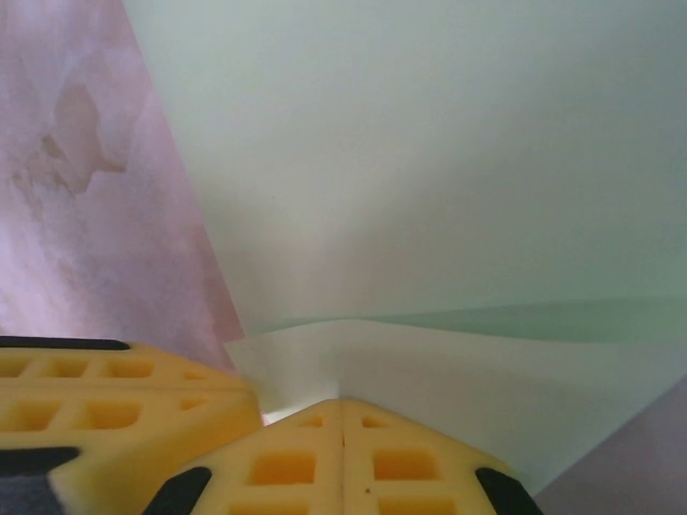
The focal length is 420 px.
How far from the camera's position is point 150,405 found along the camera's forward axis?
0.080m

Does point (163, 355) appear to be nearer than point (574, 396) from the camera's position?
No

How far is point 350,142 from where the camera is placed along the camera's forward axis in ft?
0.228

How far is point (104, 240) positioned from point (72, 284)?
3.9cm

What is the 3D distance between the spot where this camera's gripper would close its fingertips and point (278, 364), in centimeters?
2.0

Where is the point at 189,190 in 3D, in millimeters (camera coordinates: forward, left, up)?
(97, 36, 16)

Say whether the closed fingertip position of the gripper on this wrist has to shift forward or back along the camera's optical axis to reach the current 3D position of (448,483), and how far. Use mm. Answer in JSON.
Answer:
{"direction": "back", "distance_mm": 34}

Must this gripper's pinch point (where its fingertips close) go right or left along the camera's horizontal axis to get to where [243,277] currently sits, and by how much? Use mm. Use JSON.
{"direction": "left", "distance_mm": 23}

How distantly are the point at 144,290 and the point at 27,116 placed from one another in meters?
0.068

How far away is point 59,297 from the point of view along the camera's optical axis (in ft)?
0.538

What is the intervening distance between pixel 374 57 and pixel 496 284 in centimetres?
3.9

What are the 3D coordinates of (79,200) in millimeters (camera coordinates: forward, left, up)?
(129, 81, 19)

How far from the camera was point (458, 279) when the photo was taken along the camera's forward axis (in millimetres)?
66

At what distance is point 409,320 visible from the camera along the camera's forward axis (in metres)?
0.074

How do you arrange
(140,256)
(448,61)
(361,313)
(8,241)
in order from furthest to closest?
(8,241) > (140,256) > (361,313) > (448,61)

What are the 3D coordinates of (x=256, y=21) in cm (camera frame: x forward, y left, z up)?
(7.2, 1.5, 4.1)

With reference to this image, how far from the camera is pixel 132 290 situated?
128 mm

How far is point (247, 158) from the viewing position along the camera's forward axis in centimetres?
8.3

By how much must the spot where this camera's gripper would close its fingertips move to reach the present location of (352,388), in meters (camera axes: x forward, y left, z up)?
(-0.006, -0.001, 0.009)

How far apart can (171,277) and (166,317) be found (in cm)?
1.5

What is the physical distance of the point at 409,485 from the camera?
2.33 inches

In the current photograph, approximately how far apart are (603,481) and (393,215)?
5.2cm

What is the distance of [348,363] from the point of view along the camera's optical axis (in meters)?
0.086

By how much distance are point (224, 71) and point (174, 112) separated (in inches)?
0.74

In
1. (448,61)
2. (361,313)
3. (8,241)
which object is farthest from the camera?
(8,241)

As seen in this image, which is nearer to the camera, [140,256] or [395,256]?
[395,256]

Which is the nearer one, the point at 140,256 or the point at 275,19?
the point at 275,19
